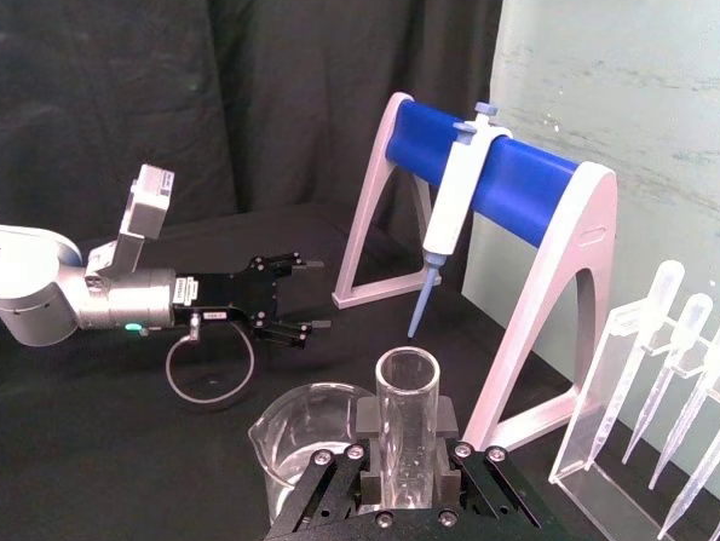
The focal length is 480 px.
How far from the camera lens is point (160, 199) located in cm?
34.8

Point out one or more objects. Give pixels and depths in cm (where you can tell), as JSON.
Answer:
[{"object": "white-and-blue pipettor", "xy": [451, 200], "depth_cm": 41.8}, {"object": "beaker", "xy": [303, 456]}, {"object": "test tube", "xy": [408, 397]}]

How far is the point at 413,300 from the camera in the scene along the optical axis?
2.200ft

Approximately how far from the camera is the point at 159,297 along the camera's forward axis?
0.438 metres

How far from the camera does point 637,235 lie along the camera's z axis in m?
0.727

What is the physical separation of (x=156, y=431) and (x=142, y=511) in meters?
0.082

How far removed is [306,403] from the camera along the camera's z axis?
14.00 inches

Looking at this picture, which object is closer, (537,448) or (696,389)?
(696,389)

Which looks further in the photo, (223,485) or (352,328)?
(352,328)

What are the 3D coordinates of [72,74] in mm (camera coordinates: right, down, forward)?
(-412, -281, 679)

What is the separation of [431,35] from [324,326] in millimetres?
609

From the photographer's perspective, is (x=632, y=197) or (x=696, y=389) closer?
(x=696, y=389)

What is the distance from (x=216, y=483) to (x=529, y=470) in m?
0.281

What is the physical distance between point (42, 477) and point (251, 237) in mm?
471

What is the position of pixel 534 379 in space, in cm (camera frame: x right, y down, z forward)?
(19.9, 12.5, 54.2)

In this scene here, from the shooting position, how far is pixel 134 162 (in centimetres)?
77.0

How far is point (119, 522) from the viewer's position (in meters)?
0.385

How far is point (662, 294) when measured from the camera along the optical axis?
0.310 m
